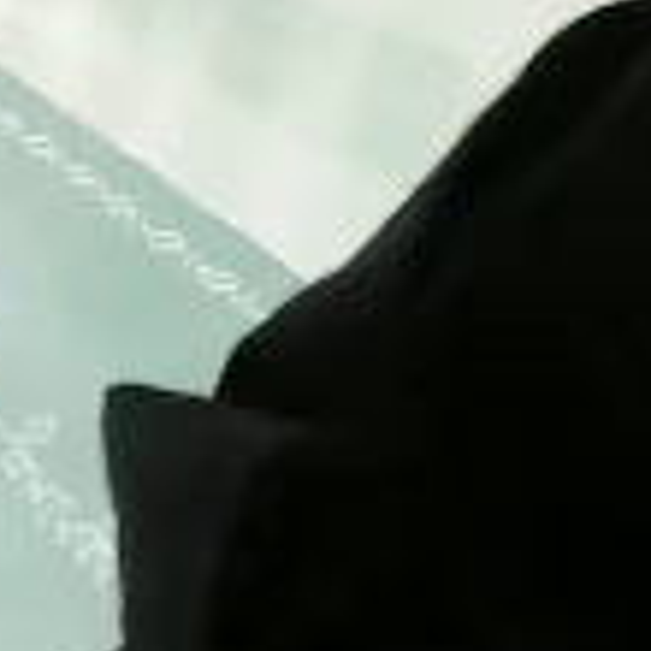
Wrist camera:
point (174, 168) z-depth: 48.5 centimetres
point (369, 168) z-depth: 40.8 centimetres
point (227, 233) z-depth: 45.9 centimetres
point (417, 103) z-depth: 39.6 centimetres
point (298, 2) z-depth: 43.9 centimetres
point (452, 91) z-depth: 38.6 centimetres
